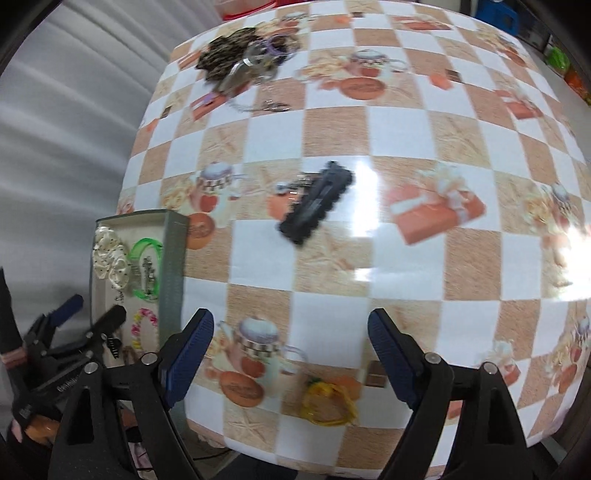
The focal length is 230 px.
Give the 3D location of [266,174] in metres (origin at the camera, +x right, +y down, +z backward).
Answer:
(-0.023, -0.077, -0.218)

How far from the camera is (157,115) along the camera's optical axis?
0.304 meters

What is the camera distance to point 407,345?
79 mm

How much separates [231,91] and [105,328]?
0.310 meters

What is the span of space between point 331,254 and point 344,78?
0.682 feet

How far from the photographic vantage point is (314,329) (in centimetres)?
18.7

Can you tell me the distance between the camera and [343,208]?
0.191 metres

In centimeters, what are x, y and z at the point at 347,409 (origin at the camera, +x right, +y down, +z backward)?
(5.3, 14.1, -16.3)

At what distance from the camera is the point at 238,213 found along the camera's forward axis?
0.223 m

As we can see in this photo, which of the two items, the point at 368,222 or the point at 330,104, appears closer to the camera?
the point at 368,222

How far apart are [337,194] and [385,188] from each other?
0.044 metres

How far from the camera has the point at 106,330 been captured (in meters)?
0.135

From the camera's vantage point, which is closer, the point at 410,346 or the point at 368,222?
the point at 410,346

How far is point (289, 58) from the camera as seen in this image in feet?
0.757

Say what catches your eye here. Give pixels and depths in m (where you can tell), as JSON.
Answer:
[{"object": "worktop", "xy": [406, 129], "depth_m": 0.178}, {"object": "yellow band", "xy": [329, 404]}]

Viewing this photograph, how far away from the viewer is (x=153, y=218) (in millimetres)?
243

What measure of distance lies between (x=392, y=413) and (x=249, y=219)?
0.232 m
